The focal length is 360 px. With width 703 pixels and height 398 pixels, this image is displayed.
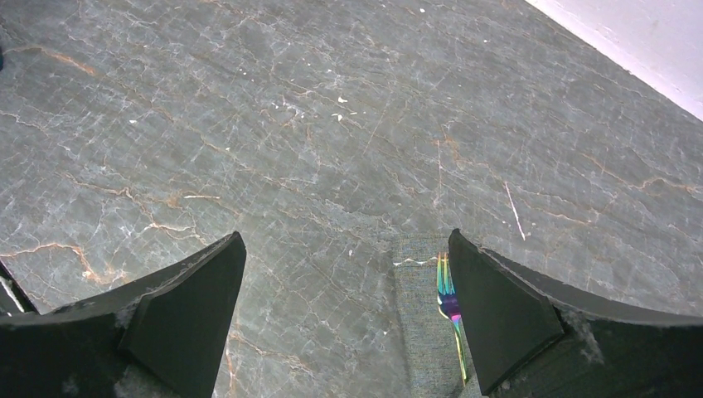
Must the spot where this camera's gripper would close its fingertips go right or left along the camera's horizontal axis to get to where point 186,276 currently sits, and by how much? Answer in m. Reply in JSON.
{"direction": "left", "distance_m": 0.042}

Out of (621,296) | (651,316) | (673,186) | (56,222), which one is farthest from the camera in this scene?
(673,186)

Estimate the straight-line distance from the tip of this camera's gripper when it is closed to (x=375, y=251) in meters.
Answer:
0.207

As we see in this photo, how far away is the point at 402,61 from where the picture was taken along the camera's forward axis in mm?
457

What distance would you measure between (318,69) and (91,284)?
1.064 feet

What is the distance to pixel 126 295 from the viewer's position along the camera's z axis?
8.4 cm

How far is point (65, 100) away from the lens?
377mm

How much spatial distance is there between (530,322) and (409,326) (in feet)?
0.792

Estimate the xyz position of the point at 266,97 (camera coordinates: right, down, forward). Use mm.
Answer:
(-95, -118, 410)

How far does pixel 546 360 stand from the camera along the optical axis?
7.6 cm

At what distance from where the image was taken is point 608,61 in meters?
0.507

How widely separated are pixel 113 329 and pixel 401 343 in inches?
11.42

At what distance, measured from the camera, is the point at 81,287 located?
30.7 centimetres

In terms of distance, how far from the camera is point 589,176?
0.422 meters

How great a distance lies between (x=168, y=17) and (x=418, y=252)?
0.412 metres

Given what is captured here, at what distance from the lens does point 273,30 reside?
0.452m

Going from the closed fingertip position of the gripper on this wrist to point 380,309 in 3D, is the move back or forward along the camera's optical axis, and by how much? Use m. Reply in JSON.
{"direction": "forward", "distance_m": 0.181}

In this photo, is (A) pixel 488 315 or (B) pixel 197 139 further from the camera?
(B) pixel 197 139

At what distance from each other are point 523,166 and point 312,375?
321 mm

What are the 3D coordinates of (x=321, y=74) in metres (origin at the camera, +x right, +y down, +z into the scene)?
(-0.034, -0.152, 0.433)

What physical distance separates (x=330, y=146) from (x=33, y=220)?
0.287 meters

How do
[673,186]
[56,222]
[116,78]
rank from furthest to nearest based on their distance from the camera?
[673,186] → [116,78] → [56,222]

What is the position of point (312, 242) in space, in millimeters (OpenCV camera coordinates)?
(-36, 41, 348)

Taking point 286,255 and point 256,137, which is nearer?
point 286,255

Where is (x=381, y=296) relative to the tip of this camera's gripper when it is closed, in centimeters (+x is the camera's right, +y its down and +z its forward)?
(3.2, 7.3, 18.6)

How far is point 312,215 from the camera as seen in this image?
1.180ft

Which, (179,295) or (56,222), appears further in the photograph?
(56,222)
